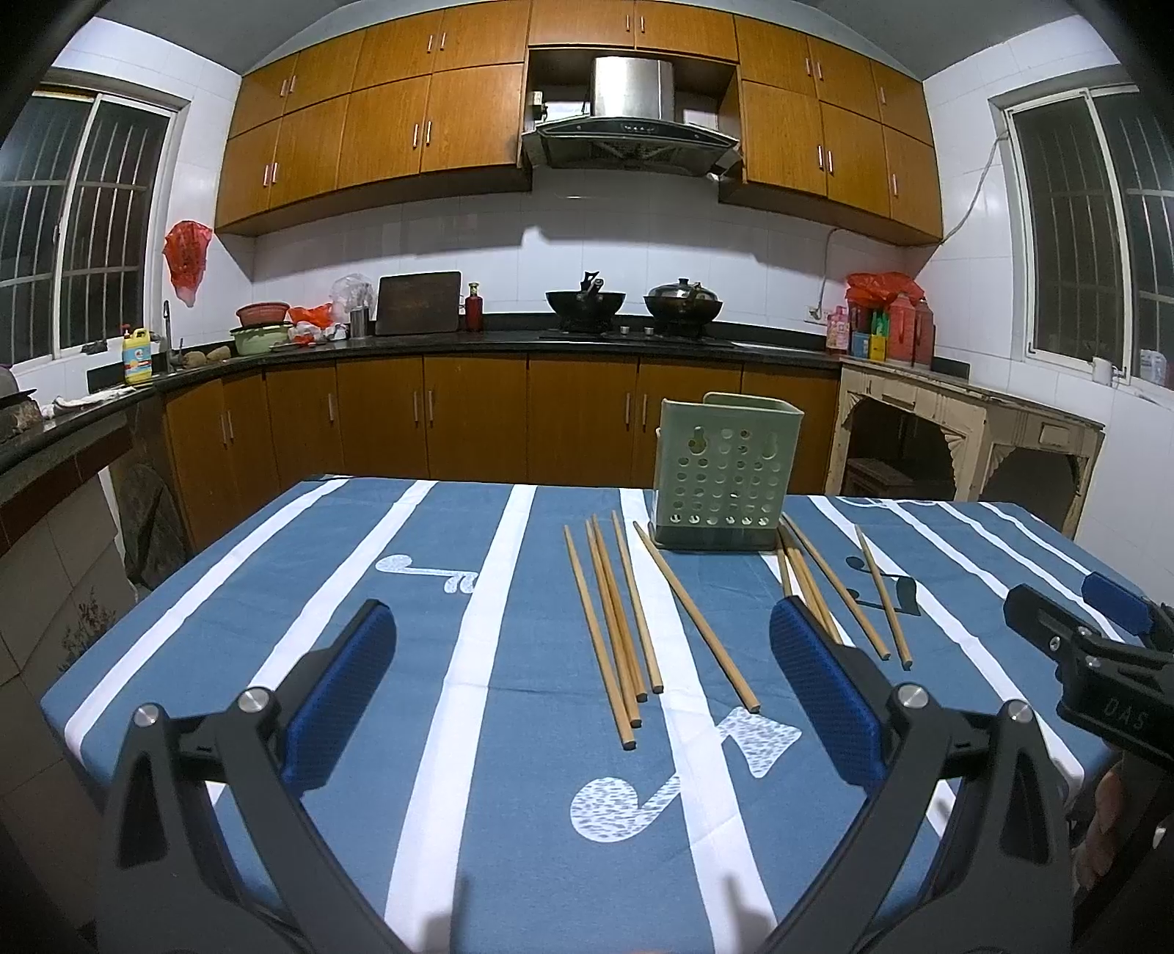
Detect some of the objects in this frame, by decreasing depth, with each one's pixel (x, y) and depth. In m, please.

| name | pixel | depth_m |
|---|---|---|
| wooden cabinet | [581, 411] | 1.568 |
| wooden cabinet | [475, 408] | 1.562 |
| wooden cabinet | [303, 405] | 1.546 |
| wooden cabinet | [381, 401] | 1.546 |
| wooden cabinet | [657, 381] | 1.533 |
| wooden cabinet | [472, 119] | 1.359 |
| stainless steel range hood | [630, 124] | 1.312 |
| wooden chopstick | [748, 698] | 0.238 |
| wooden chopstick | [624, 728] | 0.220 |

